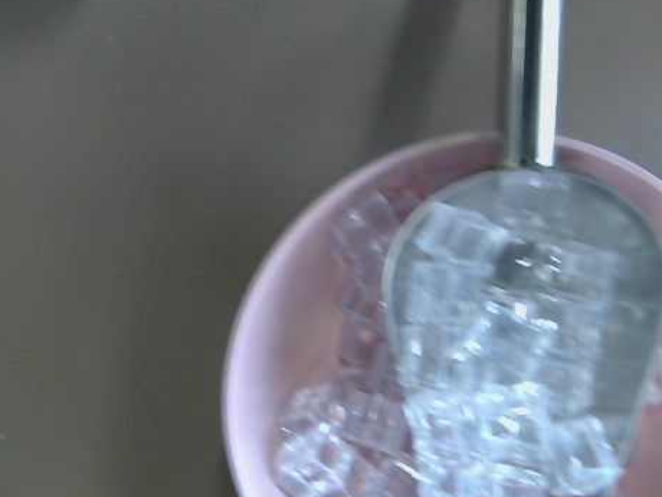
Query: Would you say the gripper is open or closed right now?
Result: That can't be judged from this photo, since the gripper's jaws aren't visible.
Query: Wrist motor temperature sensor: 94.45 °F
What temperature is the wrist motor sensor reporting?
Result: The wrist motor sensor reports 94.45 °F.
Query: Distance, the shiny metal scoop @ [534, 55] to the spot at pixel [199, 398]?
Result: 23.3 cm.
Query: what is distance of the shiny metal scoop @ [534, 55] to the camera
Result: 21.0 cm.
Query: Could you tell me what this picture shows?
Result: A shiny metal scoop holds clear, ice-like cubes over a pink bowl containing more of them, on a plain grey-brown surface.
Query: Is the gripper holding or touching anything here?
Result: I can't tell, because no gripper fingers are in view, though the handle of a metal scoop runs out of the top of the picture.
